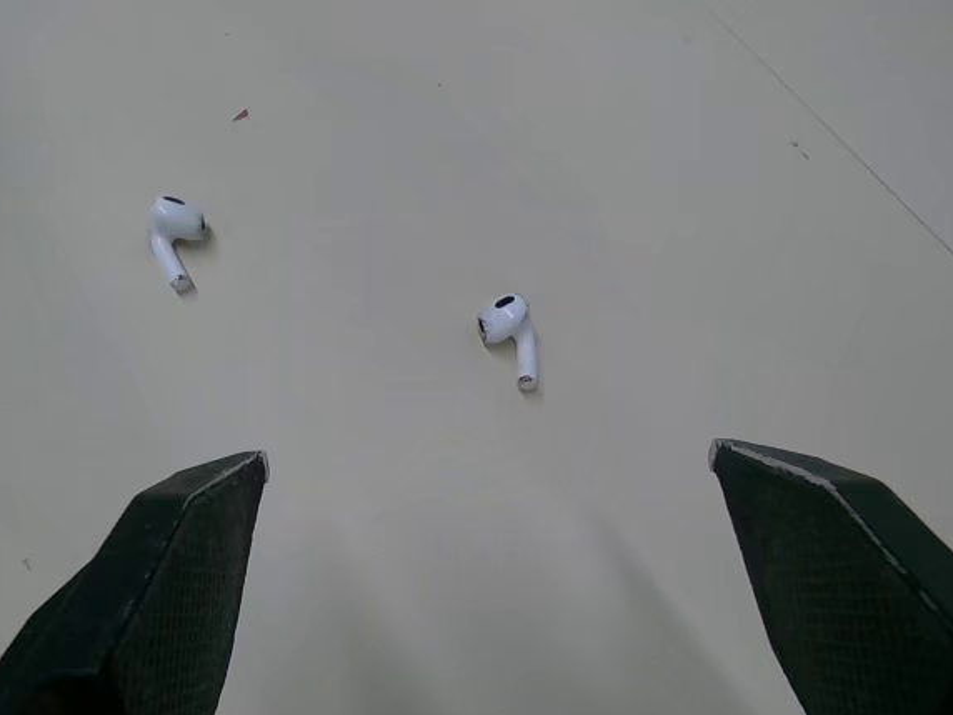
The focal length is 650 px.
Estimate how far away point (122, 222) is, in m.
0.205
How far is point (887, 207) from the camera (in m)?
0.246
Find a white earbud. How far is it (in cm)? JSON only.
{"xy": [174, 217], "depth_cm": 19.6}
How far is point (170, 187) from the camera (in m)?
0.213
